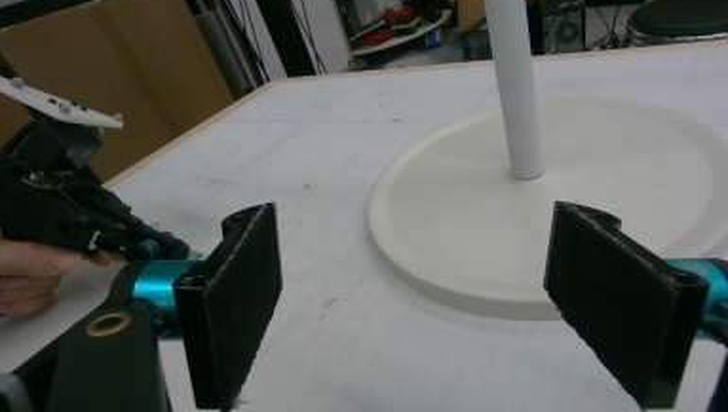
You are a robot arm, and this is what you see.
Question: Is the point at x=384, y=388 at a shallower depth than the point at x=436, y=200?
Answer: yes

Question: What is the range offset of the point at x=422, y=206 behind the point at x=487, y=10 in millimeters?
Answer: 55 millimetres

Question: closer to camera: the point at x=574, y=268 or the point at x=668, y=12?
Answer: the point at x=574, y=268

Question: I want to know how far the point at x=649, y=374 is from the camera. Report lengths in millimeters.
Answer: 68 millimetres

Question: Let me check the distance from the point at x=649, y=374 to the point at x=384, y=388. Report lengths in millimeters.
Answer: 127 millimetres

